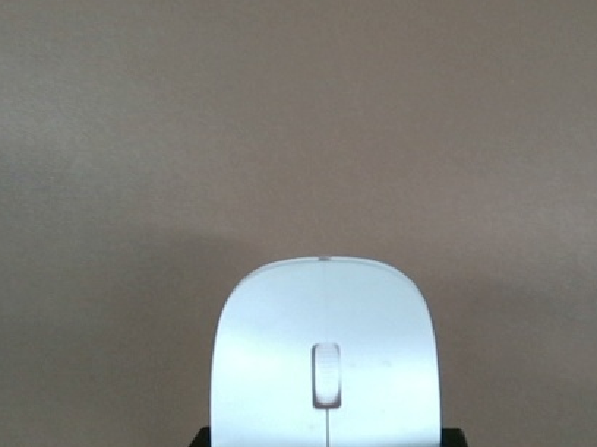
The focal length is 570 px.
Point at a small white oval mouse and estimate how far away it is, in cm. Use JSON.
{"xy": [327, 373], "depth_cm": 13.6}
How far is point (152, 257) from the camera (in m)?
0.26
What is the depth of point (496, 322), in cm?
27.0
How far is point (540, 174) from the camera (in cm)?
26.6
